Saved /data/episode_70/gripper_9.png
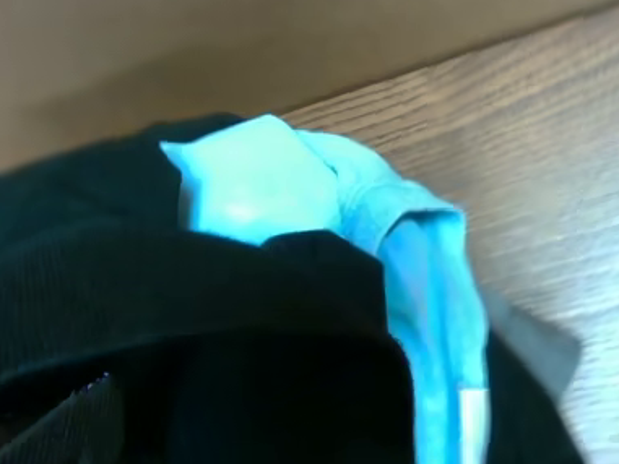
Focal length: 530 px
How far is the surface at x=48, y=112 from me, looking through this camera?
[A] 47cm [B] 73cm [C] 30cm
[C]
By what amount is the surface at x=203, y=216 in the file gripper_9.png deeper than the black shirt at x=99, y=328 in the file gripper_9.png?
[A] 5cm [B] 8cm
[B]
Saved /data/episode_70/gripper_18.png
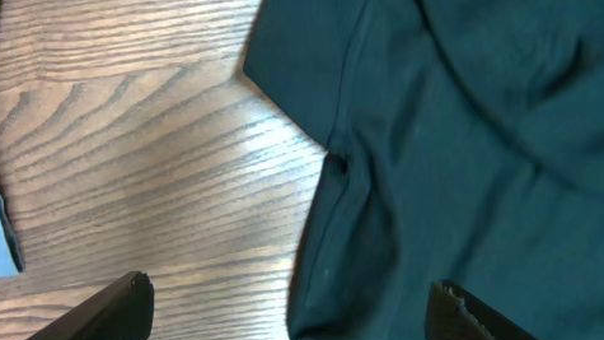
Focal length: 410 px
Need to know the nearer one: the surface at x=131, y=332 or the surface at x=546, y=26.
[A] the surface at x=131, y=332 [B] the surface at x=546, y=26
[A]
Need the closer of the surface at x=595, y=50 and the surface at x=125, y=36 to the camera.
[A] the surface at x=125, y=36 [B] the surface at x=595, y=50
[A]
